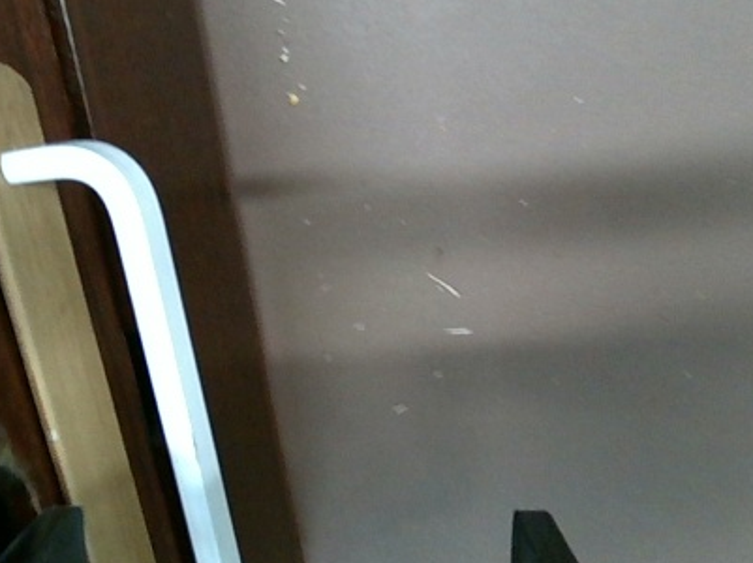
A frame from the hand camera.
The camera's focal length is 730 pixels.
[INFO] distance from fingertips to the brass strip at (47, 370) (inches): 2.8
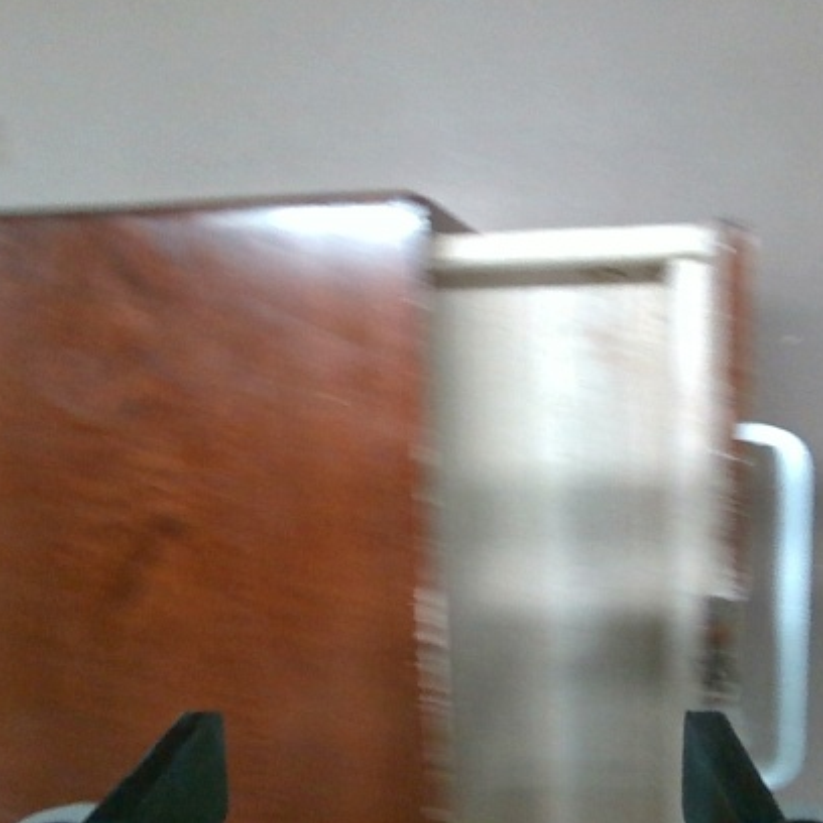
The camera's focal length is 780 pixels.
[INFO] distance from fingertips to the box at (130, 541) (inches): 7.3
